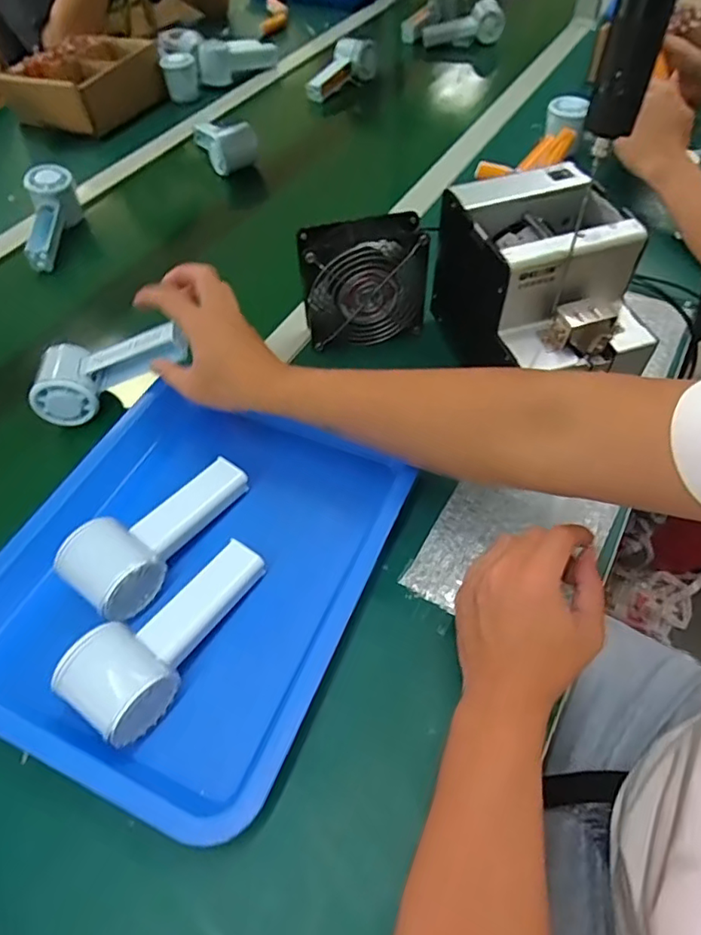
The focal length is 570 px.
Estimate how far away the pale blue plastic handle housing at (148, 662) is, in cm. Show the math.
Edge pixels: (246, 545), (83, 718)
Physical size ≈ 16.6 cm
Size in pixels = √((246 − 83)² + (718 − 545)²) = 238 px
Depth = focal length × physical size / size in pixels = 570 × 16.6 / 238 = 39.8 cm
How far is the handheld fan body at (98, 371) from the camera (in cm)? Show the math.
Edge pixels: (32, 410), (172, 323)
Physical size ≈ 15.7 cm
Size in pixels = √((172 − 32)² + (410 − 323)²) = 165 px
Depth = focal length × physical size / size in pixels = 570 × 15.7 / 165 = 54.2 cm
